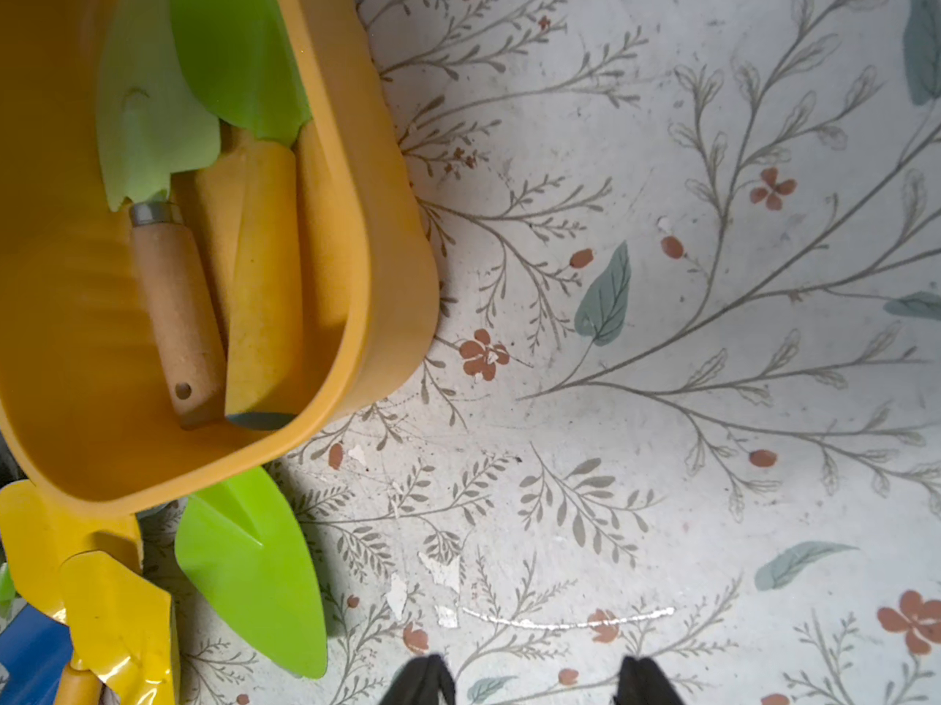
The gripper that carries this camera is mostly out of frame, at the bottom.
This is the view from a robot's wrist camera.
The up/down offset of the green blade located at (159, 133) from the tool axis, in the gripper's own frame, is 9.0 centimeters up.
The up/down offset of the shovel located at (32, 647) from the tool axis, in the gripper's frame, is 15.3 centimeters down.
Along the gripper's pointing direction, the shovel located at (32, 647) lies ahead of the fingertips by 12.7 centimeters.
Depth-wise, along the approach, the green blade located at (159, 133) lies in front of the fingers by 16.9 centimeters.
